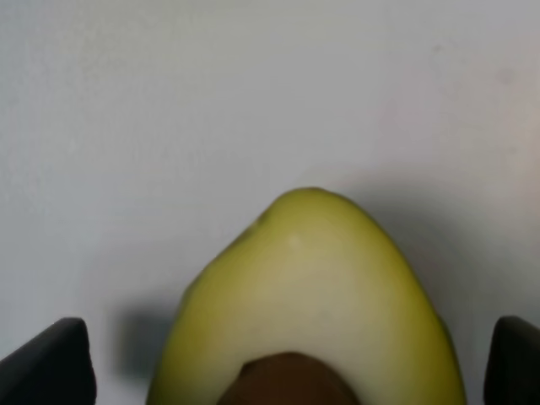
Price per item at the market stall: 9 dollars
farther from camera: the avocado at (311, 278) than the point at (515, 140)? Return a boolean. false
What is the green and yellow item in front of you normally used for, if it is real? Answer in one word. Eating
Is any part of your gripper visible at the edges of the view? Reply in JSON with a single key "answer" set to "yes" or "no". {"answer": "yes"}
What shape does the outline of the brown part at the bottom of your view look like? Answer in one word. Round
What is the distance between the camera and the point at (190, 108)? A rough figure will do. 118 mm
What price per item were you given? The price per item is 9 dollars.
